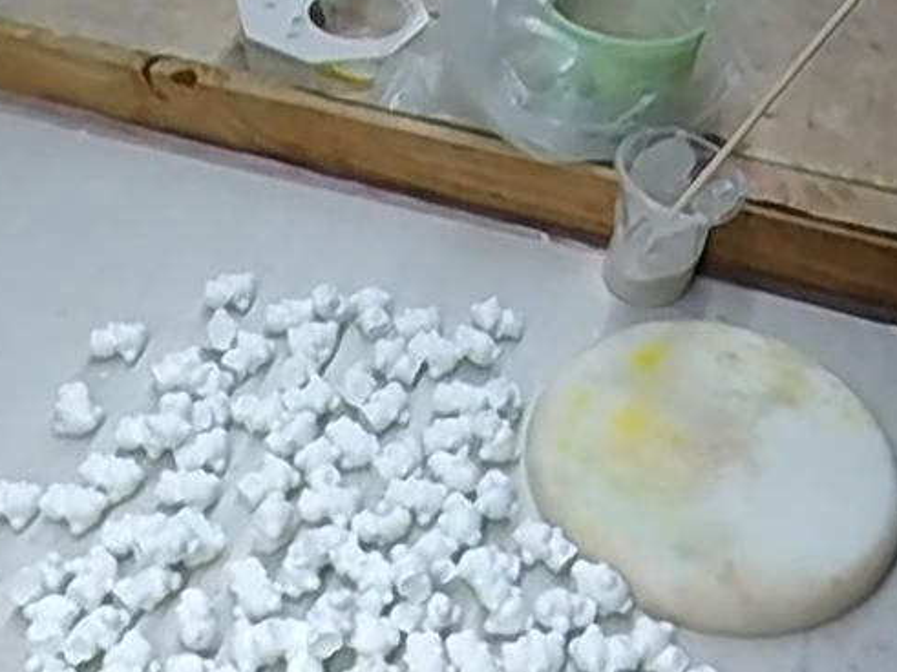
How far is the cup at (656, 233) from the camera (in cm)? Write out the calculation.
Endpoints: (665, 127), (664, 305)
Real span ≈ 9.1 cm
Span in the image = sqrt((665 - 664)^2 + (305 - 127)^2) = 178 px
Focal length ≈ 1170 px
Distance = focal length * real span / span in the image = 1170 * 9.1 / 178 = 59.8 cm
